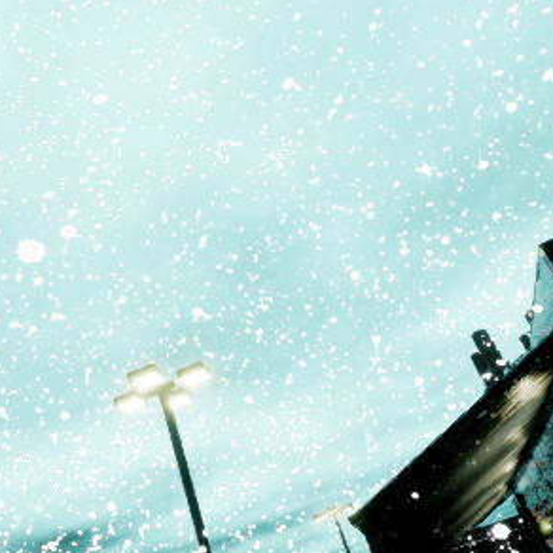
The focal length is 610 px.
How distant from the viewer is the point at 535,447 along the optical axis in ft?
78.1

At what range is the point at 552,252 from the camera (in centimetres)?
1667

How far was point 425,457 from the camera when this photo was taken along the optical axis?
12.0 metres

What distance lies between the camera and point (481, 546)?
72708 millimetres

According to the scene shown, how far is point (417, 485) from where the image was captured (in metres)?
13.0

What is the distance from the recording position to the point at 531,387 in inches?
550

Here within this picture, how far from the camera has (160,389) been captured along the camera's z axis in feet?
46.7

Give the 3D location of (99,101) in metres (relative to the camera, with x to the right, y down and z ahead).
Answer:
(-2.20, -2.09, 7.38)

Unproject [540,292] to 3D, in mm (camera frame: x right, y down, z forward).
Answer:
(6994, 623, 18225)

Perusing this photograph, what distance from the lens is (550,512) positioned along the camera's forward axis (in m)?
27.0

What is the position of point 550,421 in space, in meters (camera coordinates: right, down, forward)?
(8.53, 4.84, 20.93)

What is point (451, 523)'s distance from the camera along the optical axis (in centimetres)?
2310
